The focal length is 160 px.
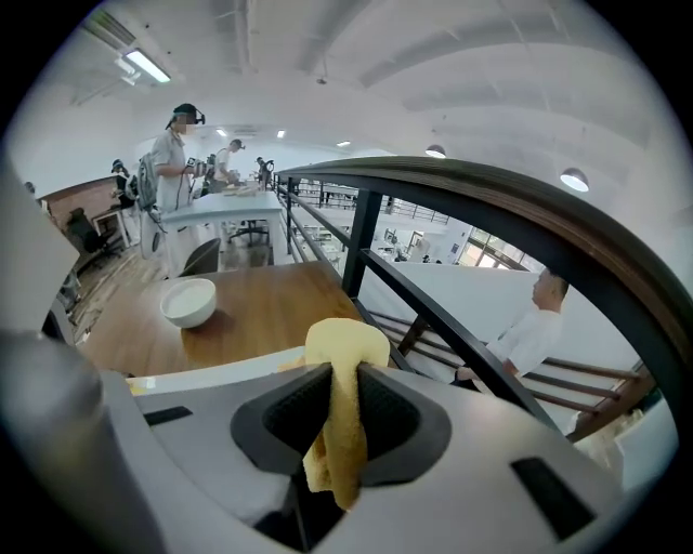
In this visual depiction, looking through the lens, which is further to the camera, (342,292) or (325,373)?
(342,292)

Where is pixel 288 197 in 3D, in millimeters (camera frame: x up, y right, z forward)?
(824, -559, 1437)

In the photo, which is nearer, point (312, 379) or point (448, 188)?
point (312, 379)

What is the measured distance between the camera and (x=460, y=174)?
0.518 feet

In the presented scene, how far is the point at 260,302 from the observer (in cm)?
29.5

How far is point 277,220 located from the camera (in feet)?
3.295

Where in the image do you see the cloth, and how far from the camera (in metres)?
(347,345), 0.115 metres

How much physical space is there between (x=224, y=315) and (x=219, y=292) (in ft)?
0.237

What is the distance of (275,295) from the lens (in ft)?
1.046

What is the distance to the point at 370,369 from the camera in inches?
3.92

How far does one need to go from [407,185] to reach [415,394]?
0.287m

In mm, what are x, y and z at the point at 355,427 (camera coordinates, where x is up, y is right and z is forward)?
(-107, 7, 95)

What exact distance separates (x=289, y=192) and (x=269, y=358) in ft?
5.343

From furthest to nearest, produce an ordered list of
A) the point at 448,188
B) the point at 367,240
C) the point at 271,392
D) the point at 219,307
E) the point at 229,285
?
the point at 367,240 → the point at 229,285 → the point at 219,307 → the point at 448,188 → the point at 271,392

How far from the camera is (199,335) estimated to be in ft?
0.675

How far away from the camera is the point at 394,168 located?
250mm

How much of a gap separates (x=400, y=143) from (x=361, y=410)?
5.112 meters

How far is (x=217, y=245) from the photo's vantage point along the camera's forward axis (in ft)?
2.019
